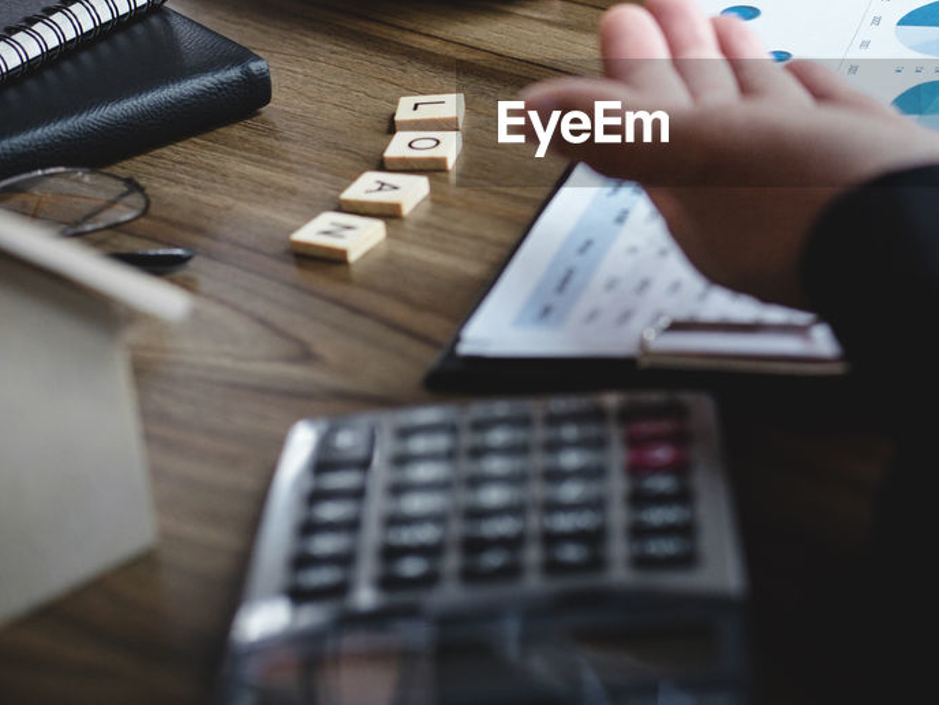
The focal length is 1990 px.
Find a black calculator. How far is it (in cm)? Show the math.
Pixel: (494, 555)
Edges: (249, 581), (736, 538)
Size in the image = √((736 - 249)² + (581 - 538)²) = 489 px
Real size ≈ 10.9 cm
Depth = focal length × real size / size in the image = 1990 × 10.9 / 489 = 44.4 cm
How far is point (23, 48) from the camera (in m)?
0.62
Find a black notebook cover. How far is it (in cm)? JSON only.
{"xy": [89, 104], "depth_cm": 61.4}
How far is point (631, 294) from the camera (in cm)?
53.9
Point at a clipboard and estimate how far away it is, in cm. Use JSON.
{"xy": [662, 351], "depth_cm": 51.1}
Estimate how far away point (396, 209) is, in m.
0.58
